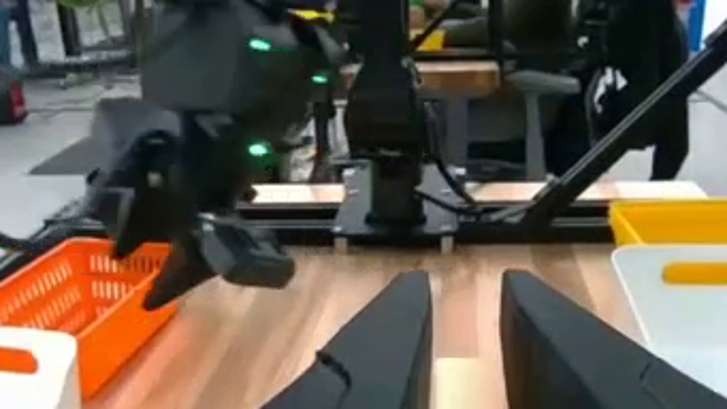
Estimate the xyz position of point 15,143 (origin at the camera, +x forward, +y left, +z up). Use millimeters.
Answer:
(4424, 2152, 381)

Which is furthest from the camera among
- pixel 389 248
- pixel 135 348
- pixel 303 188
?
pixel 303 188

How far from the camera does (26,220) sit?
322.6 centimetres

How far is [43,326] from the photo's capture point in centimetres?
60.2

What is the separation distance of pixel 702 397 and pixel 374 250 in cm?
67.2

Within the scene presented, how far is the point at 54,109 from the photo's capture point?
16.763 feet

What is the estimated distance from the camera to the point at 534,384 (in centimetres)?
8.3

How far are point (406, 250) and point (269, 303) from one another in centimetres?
16.5

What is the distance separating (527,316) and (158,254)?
58.0 cm

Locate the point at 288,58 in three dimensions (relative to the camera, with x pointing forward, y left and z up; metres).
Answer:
(0.377, 0.040, 0.080)

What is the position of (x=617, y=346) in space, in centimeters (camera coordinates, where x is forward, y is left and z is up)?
(7.6, -2.9, -1.6)

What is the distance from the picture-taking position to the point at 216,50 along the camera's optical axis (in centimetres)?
36.5

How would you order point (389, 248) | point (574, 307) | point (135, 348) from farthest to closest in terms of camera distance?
point (389, 248) > point (135, 348) > point (574, 307)

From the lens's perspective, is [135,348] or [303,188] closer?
[135,348]

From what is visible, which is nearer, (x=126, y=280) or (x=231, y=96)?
(x=231, y=96)

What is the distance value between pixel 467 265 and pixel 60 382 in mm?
395

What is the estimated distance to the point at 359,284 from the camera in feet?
2.182

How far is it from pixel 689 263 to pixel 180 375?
0.399 metres

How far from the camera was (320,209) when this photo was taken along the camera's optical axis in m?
0.802

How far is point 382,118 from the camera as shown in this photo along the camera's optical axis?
2.264ft

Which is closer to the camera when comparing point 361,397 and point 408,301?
point 361,397

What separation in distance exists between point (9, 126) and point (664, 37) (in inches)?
172.59

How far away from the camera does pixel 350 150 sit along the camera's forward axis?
71.4 cm
